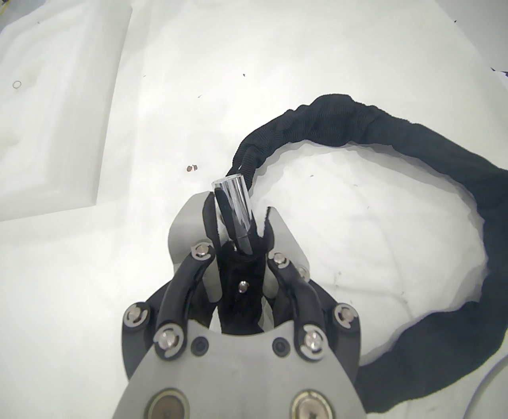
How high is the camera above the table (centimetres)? 13.4cm.
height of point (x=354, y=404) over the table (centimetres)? 7.3cm.
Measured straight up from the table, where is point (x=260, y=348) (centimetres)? 6.7cm.
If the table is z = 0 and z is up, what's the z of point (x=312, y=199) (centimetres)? 0.0cm.
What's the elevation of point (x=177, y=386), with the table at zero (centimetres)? 7.6cm.
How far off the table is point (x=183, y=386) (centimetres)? 7.6cm.
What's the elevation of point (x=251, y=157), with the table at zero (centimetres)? 1.9cm.
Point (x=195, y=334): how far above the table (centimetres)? 6.8cm.
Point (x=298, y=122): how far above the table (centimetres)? 1.7cm.
